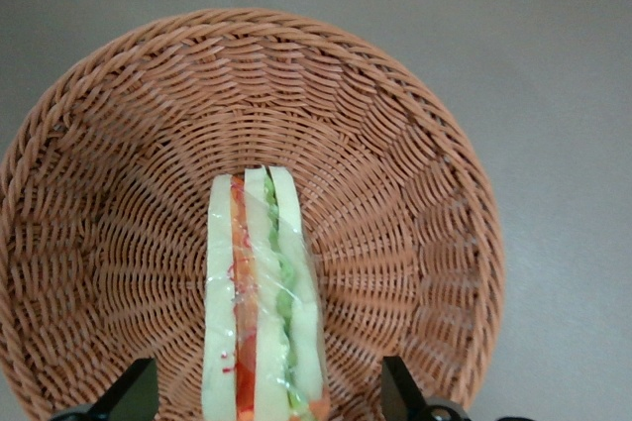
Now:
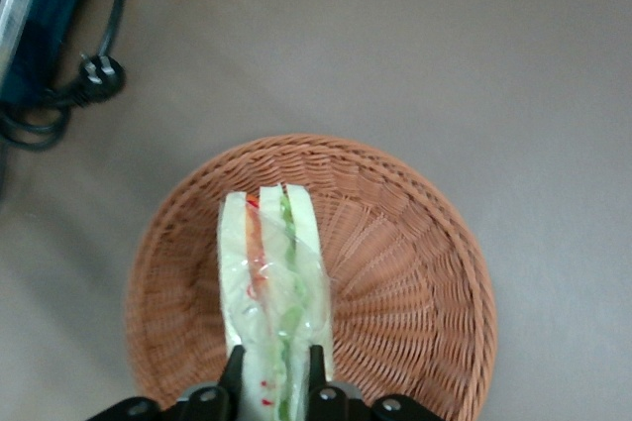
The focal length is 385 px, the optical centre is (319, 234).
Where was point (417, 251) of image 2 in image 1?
[404, 198]
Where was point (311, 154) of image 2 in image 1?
[277, 40]
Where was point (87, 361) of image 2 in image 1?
out of view
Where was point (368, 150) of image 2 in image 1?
[356, 43]
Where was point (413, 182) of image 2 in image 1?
[414, 95]
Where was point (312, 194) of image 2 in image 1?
[273, 111]
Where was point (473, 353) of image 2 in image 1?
[469, 332]
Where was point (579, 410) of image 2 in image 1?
[570, 403]
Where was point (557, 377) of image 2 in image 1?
[550, 365]
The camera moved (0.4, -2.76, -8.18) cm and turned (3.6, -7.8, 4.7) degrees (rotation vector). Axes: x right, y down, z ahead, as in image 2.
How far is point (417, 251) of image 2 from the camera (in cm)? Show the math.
In image 1: (404, 198)
Lens distortion: small
With the camera's turn undone = (404, 198) rotated by (-3.6, 7.8, -4.7) degrees = (458, 212)
Parallax in x = 458 − 417 = 41 px
Pixels from centre = 458 − 319 = 139 px
Depth = (focal length × move right − pixels from centre × move ahead) ÷ parallax = (385 × 0.4 − 139 × (-8.18)) ÷ 41 = (154 − (-1137.02)) ÷ 41 = 1291.02 ÷ 41 = 31.5 cm
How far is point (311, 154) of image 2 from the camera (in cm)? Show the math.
In image 1: (277, 40)
Lens distortion: small
With the camera's turn undone = (277, 40) rotated by (-3.6, 7.8, -4.7) degrees = (316, 73)
Parallax in y = 73 − 154 = -81 px
Pixels from centre = 73 − 234 = -161 px
Depth = (focal length × move down − pixels from centre × move ahead) ÷ parallax = (385 × (-2.76) − (-161) × (-8.18)) ÷ (-81) = (-1062.6 − 1316.98) ÷ (-81) = -2379.58 ÷ (-81) = 29.4 cm
